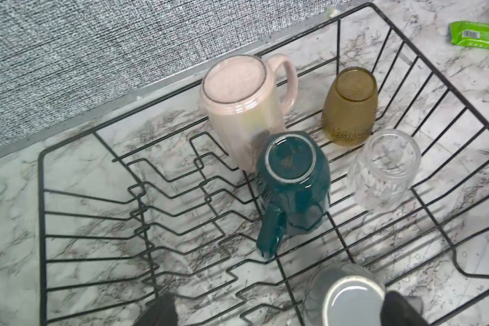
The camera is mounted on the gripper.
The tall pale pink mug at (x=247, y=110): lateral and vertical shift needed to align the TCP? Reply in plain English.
2.6 centimeters to the left and 0.3 centimeters up in the gripper frame.
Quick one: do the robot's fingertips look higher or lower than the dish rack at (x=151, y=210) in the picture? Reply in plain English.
The robot's fingertips are lower in the picture.
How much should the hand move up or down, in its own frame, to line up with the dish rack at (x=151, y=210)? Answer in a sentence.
The up/down move of the end effector in its own frame that lines it up with the dish rack at (x=151, y=210) is 14.9 centimeters down.
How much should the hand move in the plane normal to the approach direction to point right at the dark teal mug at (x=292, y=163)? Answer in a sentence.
In the gripper frame, pointing the fingers straight at the dark teal mug at (x=292, y=163) calls for a shift of 1.7 centimeters to the right and 2.5 centimeters down.
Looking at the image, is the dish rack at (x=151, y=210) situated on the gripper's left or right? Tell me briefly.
Left, that's it.
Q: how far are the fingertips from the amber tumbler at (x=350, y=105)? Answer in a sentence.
It measures 25.4 centimeters.
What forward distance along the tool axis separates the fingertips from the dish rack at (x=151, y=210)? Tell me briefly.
Still 24.0 centimeters.
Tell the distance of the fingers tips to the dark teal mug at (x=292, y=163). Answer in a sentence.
It's 14.6 centimeters.
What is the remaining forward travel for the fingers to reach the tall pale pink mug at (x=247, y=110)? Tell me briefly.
Roughly 19.6 centimeters ahead of the tips.
